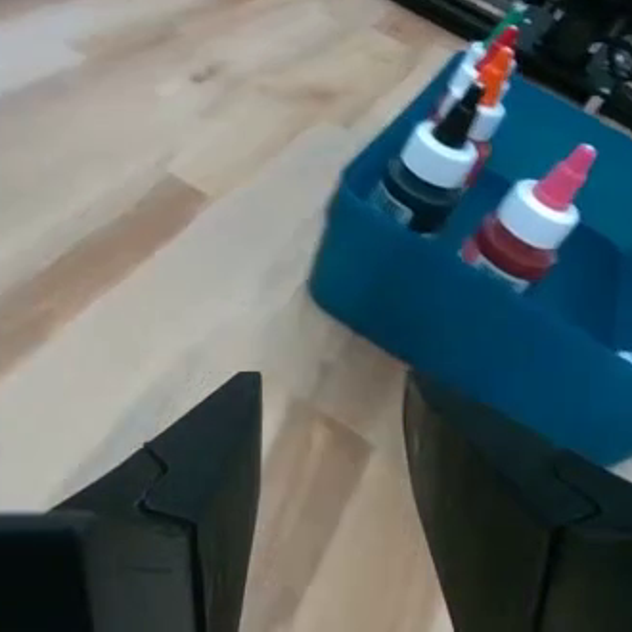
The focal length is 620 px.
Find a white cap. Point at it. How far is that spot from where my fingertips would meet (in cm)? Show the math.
Where the fingertips would meet: at (339, 402), depth ≈ 11.0 cm
White cap: at (441, 163), depth ≈ 25.0 cm
Ahead = object depth - fingertip depth = 25.0 - 11.0 = 14.0 cm
Right of the fingertips ≈ 5.4 cm
Down from the fingertips ≈ -7.1 cm
Total distance = √(ahead² + right² + down²) = √(14.0² + 5.4² + (-7.1)²) = 16.6 cm
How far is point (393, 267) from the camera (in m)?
0.270
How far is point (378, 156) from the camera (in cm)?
29.8
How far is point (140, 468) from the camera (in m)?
0.070
